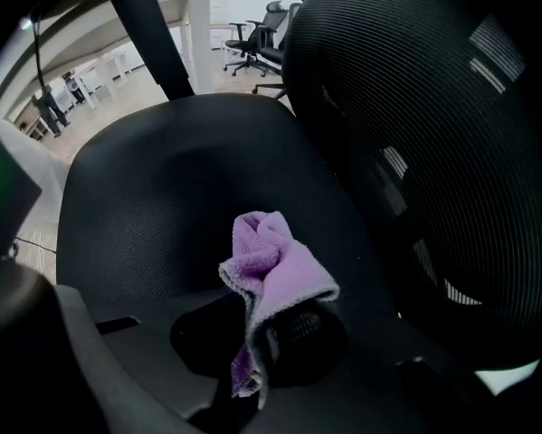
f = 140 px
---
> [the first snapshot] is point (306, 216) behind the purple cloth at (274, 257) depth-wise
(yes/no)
Yes
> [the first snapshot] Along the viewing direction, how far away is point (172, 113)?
142 millimetres
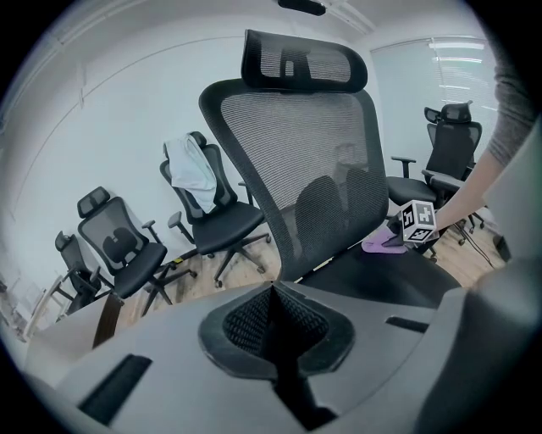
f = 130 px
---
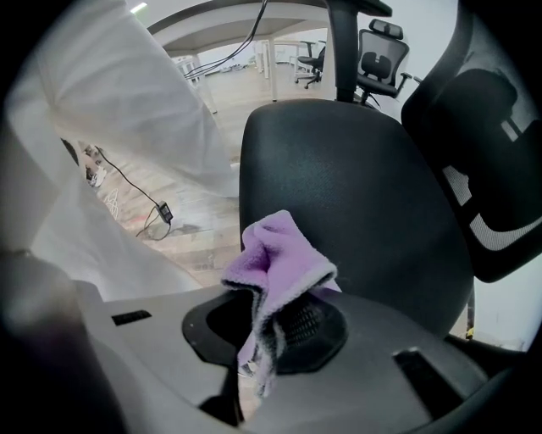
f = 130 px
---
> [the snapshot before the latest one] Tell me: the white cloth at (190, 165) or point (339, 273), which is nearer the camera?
Point (339, 273)
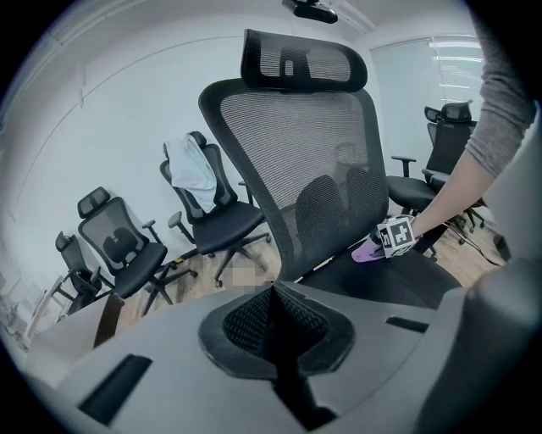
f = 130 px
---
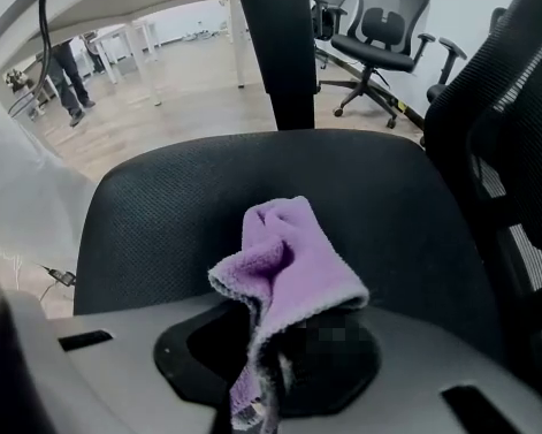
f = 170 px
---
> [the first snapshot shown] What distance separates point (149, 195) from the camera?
108 millimetres
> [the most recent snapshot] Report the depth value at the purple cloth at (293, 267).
97 millimetres
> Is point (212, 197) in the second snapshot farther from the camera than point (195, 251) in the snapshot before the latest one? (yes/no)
No
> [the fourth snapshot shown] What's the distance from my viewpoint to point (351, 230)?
350 millimetres
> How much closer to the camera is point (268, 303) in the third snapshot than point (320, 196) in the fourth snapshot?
214 millimetres
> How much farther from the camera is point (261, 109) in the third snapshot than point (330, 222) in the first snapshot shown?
74 millimetres
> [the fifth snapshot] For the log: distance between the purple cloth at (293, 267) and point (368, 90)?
1408 millimetres
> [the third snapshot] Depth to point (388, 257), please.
113 millimetres
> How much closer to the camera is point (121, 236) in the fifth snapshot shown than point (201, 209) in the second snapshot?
878 millimetres
